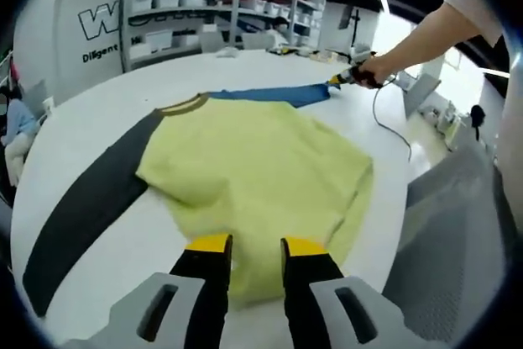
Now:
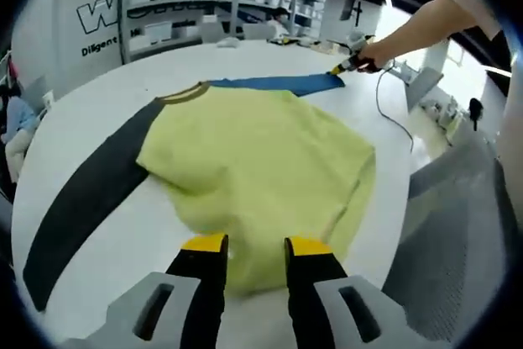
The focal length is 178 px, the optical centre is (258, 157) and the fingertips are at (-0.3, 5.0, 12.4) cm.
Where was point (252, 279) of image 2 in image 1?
[252, 289]
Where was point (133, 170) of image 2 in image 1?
[133, 182]
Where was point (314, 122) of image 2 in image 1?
[312, 134]
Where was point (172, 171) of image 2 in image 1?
[171, 184]
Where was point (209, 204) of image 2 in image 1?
[208, 217]
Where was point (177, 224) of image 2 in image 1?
[176, 236]
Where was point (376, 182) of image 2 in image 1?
[374, 192]
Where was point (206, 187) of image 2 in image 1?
[205, 200]
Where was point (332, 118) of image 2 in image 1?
[330, 130]
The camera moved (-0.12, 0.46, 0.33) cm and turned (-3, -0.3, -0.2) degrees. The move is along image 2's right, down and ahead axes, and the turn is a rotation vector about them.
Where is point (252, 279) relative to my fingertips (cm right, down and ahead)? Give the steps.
Match in image 1: (252, 289)
Lens distortion: too large to triangulate
Depth ≈ 11.1 cm
Right of the camera ≈ -0.5 cm
Down from the camera ≈ 9.1 cm
Offset = (right, down, depth) - fingertips = (-0.5, 9.1, 11.1) - (-0.3, 5.0, 12.4) = (-0.2, 4.1, -1.3) cm
Between the fingers? no
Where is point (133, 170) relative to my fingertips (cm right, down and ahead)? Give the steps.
Match in image 1: (133, 182)
Lens distortion: too large to triangulate
Depth ≈ 18.8 cm
Right of the camera ≈ -16.1 cm
Down from the camera ≈ 1.7 cm
Offset = (right, down, depth) - fingertips = (-16.1, 1.7, 18.8) - (-0.3, 5.0, 12.4) = (-15.8, -3.3, 6.4) cm
Between the fingers? no
